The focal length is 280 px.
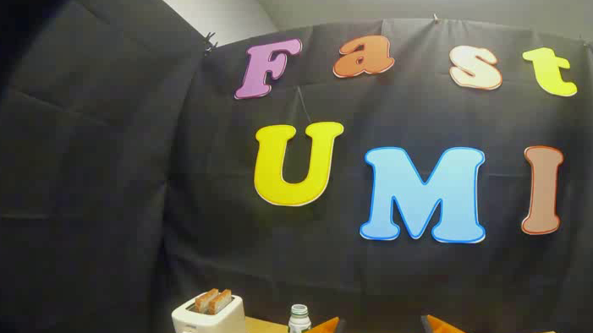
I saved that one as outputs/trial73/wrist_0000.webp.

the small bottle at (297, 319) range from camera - 508 mm
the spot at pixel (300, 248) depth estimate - 752 mm
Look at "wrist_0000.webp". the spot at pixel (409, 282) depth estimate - 618 mm
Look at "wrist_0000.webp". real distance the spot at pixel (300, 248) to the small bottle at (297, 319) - 266 mm
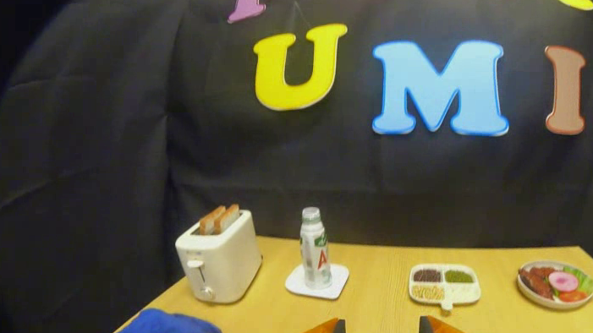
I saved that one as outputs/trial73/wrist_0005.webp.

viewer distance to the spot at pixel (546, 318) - 269 mm
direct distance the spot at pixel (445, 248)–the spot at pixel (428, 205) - 169 mm
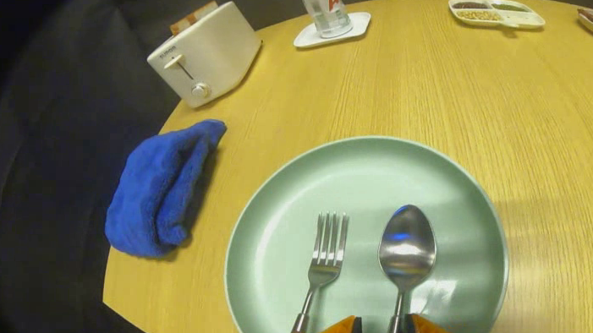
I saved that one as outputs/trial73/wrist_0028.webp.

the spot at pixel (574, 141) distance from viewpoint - 142 mm
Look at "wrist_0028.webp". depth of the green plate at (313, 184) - 230 mm
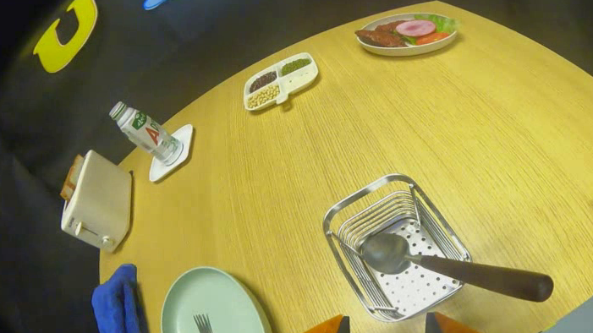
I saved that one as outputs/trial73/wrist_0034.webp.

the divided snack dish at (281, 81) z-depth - 542 mm
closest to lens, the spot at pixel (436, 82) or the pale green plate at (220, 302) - the pale green plate at (220, 302)
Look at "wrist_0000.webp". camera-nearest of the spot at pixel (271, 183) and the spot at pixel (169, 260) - the spot at pixel (271, 183)
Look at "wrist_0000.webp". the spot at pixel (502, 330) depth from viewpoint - 480 mm
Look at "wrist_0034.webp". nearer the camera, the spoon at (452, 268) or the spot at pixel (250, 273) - the spoon at (452, 268)
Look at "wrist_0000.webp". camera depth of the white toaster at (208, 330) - 442 mm
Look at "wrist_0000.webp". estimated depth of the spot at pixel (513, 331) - 463 mm
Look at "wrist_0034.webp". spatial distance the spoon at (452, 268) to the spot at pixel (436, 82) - 332 mm
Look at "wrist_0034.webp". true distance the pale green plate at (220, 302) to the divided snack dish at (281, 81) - 454 mm
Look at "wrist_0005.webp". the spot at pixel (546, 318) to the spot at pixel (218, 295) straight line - 653 mm
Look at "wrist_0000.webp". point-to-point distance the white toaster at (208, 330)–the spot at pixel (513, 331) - 806 mm
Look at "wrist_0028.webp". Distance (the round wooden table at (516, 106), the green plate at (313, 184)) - 204 mm
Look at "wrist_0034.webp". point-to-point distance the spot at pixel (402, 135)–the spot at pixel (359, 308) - 226 mm
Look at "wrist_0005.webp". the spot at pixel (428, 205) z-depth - 678 mm
